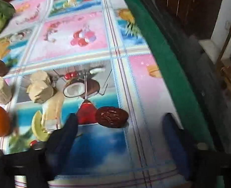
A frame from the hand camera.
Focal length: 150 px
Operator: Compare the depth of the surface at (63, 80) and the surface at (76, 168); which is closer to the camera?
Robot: the surface at (76, 168)
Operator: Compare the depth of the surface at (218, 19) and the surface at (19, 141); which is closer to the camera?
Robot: the surface at (19, 141)
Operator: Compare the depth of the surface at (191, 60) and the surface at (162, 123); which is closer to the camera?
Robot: the surface at (162, 123)
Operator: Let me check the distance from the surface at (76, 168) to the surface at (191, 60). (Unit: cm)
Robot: roughly 16.7 cm
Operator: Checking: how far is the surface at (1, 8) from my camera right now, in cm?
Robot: roughly 25.7 cm
